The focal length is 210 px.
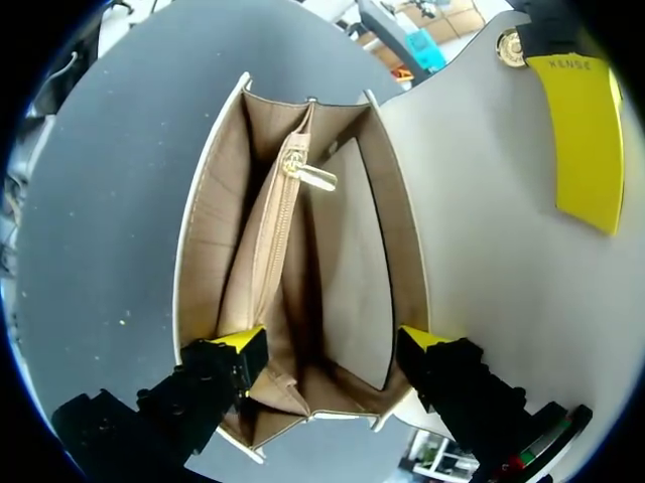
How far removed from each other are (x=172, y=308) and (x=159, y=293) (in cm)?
1.6

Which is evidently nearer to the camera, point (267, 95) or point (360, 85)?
point (267, 95)

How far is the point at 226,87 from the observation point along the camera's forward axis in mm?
155

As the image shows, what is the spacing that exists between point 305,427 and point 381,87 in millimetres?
639

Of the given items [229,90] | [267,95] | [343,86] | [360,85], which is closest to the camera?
[229,90]

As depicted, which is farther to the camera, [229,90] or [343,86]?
[343,86]

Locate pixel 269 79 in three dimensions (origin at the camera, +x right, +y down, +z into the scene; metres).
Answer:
(-0.078, -0.208, 0.191)

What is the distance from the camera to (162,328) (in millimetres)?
117

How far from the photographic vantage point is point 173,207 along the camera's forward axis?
13.1cm

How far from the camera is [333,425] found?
0.220m

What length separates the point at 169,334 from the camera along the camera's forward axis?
0.394ft

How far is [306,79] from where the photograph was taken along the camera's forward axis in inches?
9.10

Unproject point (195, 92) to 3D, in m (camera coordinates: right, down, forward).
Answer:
(-0.136, -0.156, 0.133)

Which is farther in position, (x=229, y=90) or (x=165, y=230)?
(x=229, y=90)

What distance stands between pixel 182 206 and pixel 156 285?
0.065m

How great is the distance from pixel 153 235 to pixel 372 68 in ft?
1.782

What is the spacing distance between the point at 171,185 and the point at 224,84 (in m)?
0.128

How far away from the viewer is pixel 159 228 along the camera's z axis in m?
0.123

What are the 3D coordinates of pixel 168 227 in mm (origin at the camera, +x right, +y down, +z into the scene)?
(-127, -17, 128)

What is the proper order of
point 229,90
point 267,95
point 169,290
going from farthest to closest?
1. point 267,95
2. point 229,90
3. point 169,290

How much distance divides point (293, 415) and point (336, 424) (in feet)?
0.689

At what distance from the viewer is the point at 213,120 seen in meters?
0.151

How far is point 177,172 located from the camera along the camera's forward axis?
5.21 inches
